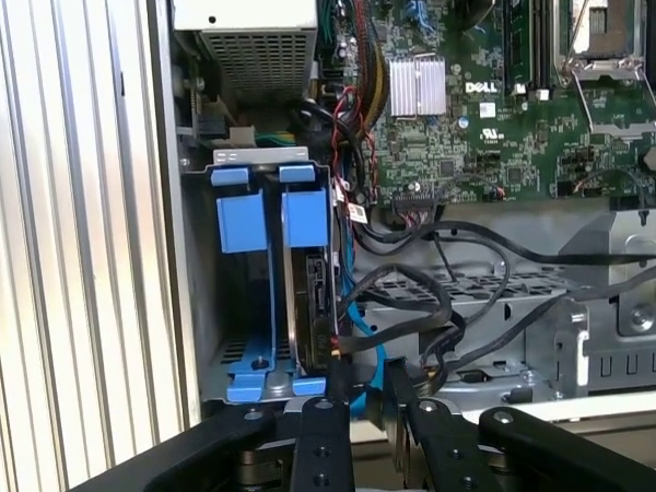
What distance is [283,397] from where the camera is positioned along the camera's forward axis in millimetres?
212

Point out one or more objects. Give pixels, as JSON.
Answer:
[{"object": "blue cable", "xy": [359, 316]}, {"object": "black disk wire connector", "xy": [336, 347]}]

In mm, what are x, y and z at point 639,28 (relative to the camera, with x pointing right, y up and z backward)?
(259, 181, -355)

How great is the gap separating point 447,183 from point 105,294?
0.29m

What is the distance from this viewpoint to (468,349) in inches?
11.01

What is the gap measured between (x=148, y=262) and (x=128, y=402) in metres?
0.12

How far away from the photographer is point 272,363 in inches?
9.47

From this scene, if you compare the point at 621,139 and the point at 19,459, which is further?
the point at 621,139

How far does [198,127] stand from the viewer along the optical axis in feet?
0.70

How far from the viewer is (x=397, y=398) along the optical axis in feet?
0.40

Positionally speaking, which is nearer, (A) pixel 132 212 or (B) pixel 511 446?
(B) pixel 511 446

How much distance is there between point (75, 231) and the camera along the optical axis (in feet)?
1.10

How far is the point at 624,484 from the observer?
0.248 feet

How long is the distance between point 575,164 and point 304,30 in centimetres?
27.8

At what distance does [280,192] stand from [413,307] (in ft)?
0.37

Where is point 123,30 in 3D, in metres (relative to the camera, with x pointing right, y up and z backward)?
(-0.158, 0.166, -0.330)

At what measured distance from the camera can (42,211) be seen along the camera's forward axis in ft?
1.08

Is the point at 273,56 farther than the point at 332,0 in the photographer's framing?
No
